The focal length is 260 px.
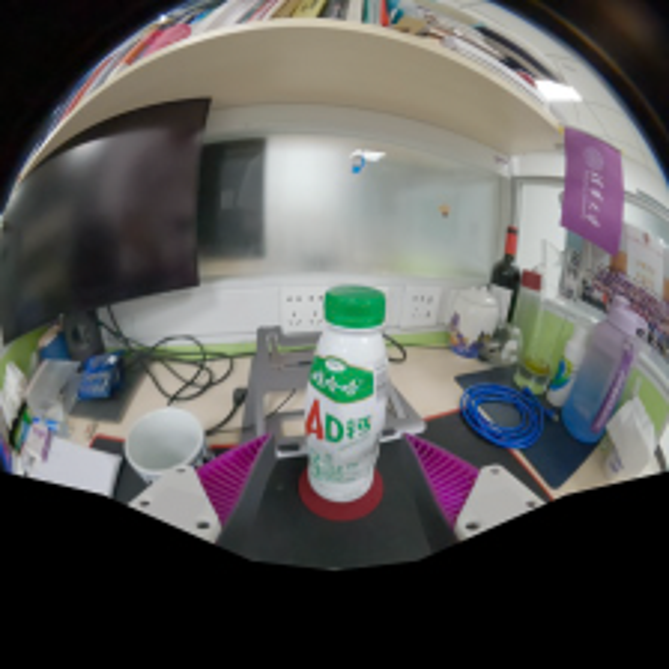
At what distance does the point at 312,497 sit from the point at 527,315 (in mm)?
499

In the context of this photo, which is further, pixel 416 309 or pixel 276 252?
pixel 416 309

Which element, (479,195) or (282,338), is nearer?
(282,338)

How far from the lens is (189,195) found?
0.302 m

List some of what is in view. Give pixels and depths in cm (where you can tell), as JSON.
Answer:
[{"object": "white cup", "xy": [165, 443], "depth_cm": 19.4}, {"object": "bottle", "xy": [350, 398], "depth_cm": 15.3}, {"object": "dark monitor", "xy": [109, 210]}, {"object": "worktop", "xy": [449, 404], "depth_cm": 37.4}, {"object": "coiled blue cable", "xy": [503, 416]}]

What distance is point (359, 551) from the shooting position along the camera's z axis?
170 millimetres

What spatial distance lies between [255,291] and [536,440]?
527 mm

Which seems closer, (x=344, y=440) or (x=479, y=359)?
(x=344, y=440)

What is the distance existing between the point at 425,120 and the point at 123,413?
744 mm

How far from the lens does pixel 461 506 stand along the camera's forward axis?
0.070 meters

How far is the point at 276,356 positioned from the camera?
40.4cm

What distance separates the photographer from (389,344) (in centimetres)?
53.6

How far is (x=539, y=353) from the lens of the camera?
376 mm

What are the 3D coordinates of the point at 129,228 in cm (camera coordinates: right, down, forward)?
(-30.6, -15.5, 26.8)

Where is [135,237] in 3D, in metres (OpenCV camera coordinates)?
(-0.298, -0.142, 0.280)

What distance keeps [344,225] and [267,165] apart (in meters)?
0.184

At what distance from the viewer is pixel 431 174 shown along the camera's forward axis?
1.436ft

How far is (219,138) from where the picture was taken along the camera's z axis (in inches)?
12.87
